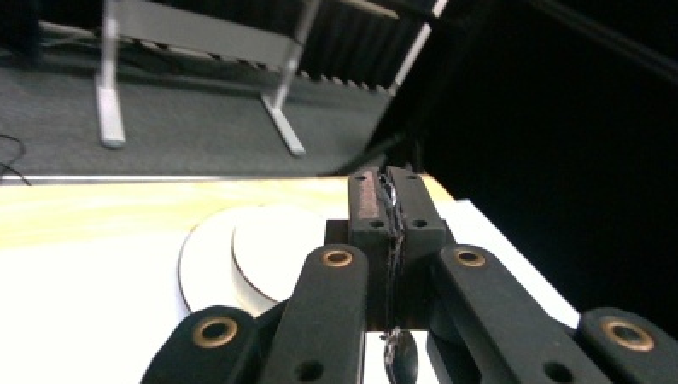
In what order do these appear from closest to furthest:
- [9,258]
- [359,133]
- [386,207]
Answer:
[386,207]
[9,258]
[359,133]

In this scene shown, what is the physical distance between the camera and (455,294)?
0.065 m

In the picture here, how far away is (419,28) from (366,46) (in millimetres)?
426

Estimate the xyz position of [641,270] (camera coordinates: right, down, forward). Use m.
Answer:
(0.832, 0.216, 0.996)

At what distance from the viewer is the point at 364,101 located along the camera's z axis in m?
2.677

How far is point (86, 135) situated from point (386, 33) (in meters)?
1.943

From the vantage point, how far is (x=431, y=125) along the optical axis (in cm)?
162.7

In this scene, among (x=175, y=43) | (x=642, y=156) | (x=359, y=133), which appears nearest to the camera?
(x=642, y=156)

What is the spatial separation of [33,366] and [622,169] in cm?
130.0

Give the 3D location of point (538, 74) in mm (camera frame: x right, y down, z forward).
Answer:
(694, -409, 1261)

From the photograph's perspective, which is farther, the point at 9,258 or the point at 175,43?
the point at 175,43

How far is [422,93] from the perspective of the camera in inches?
62.06

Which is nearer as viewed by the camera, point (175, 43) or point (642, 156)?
point (642, 156)

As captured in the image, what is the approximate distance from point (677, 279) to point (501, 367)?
1.245 meters

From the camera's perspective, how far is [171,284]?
13.22 inches

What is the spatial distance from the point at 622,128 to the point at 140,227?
4.046 feet

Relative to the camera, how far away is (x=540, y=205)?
1.233 metres

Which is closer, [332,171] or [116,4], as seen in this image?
[116,4]

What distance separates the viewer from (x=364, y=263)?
7.2 centimetres

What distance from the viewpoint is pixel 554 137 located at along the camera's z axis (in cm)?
120.7

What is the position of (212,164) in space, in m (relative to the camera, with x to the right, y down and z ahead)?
(-0.502, -0.109, 1.485)

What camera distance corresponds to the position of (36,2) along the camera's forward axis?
129.7 cm

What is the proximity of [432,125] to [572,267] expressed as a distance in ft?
2.594
